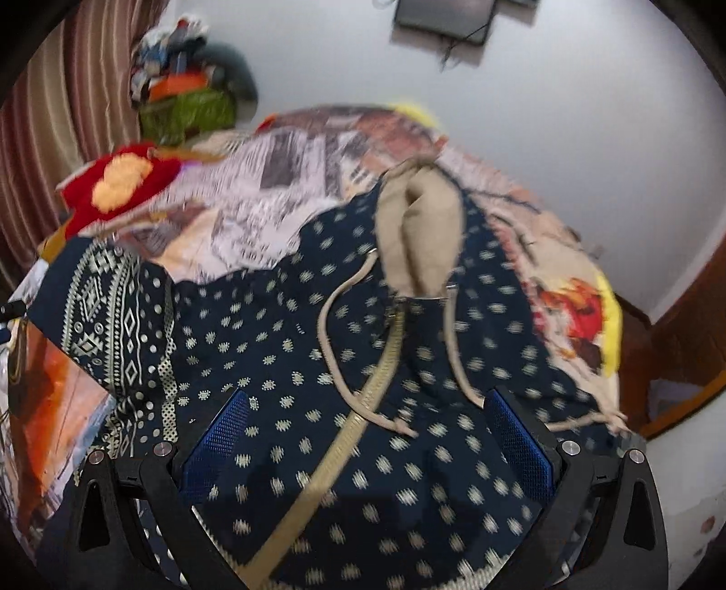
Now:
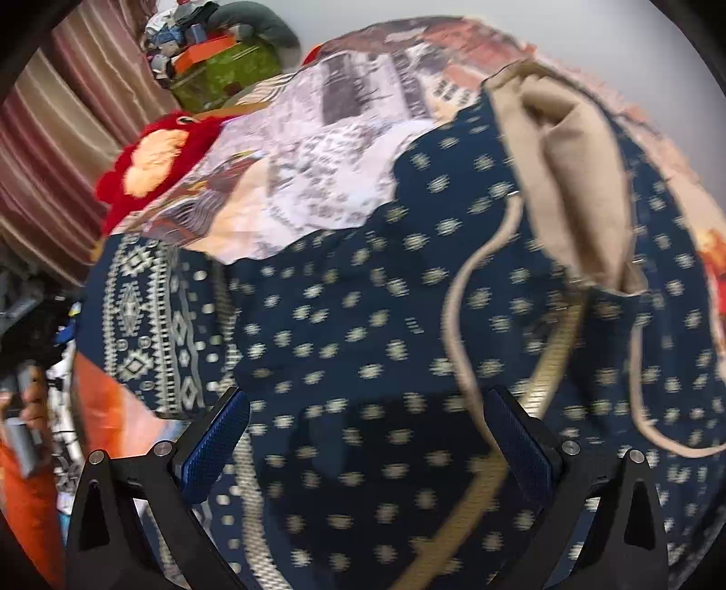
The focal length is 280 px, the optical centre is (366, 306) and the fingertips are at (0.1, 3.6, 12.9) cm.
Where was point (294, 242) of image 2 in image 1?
[225, 274]
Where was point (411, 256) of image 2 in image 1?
[302, 285]
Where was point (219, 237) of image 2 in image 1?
[170, 260]
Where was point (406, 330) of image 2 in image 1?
[294, 332]
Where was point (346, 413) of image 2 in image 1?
[249, 387]
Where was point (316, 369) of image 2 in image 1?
[231, 360]
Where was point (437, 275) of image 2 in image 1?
[317, 298]
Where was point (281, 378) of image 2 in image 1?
[206, 366]
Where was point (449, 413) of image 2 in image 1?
[321, 384]
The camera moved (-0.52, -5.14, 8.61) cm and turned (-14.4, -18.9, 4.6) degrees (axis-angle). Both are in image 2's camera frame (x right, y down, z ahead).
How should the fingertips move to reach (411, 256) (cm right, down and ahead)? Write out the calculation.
In image 1: (302, 285)
Lens distortion: small
Corrected for the turn = (302, 285) rotated by (14.4, 18.9, -4.6) degrees = (391, 214)
Disparity in y = 214 - 256 = -42 px
Pixels from centre = 214 - 306 = -92 px
Depth = (focal length × move down - pixels from centre × move ahead) / disparity = (280 × (-5.14) - (-92) × 8.61) / (-42) = (-1439.2 - (-792.12)) / (-42) = -647.08 / (-42) = 15.4 cm
Right of the camera = (x - centre x) × depth / focal length = (411 - 366) × 15.4 / 280 = 2.5 cm
Down from the camera = (y - centre y) × depth / focal length = (256 - 306) × 15.4 / 280 = -2.8 cm
From the fingertips = (right, down, depth) - fingertips = (2.5, -2.8, 15.4) - (0.1, 3.6, 12.9) = (2.4, -6.4, 2.5) cm
Between the fingers? no
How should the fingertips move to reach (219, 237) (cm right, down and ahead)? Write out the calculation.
In image 1: (170, 260)
Lens distortion: too large to triangulate
Depth by eye ≈ 24.6 cm
Right of the camera ≈ -14.7 cm
Down from the camera ≈ -6.9 cm
From the fingertips = (right, down, depth) - fingertips = (-14.7, -6.9, 24.6) - (0.1, 3.6, 12.9) = (-14.8, -10.5, 11.7) cm
Between the fingers? no
